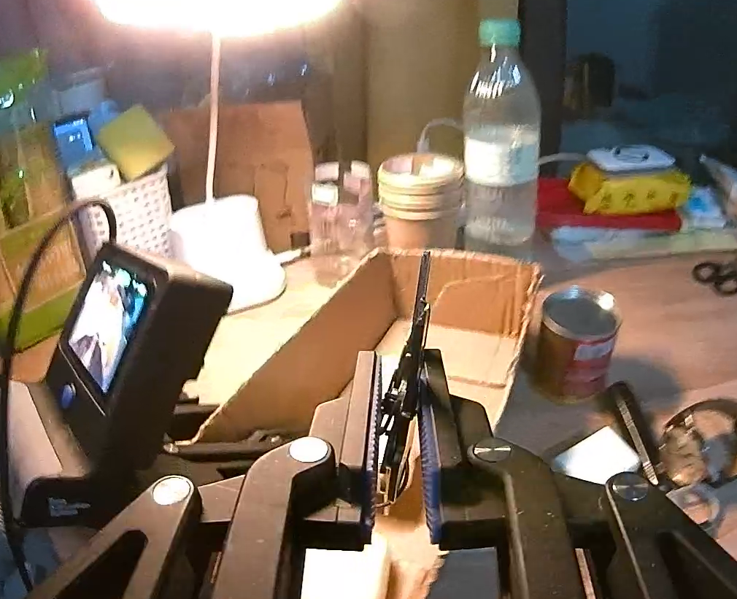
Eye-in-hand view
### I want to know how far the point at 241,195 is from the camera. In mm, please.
That's 453 mm.

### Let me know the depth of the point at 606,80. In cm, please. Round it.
Roughly 54 cm from the viewpoint.

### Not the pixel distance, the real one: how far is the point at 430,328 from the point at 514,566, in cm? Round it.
About 31 cm apart.

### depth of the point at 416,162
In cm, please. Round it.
40 cm or so.

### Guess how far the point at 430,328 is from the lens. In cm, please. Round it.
About 36 cm.

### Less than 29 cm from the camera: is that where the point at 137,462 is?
yes

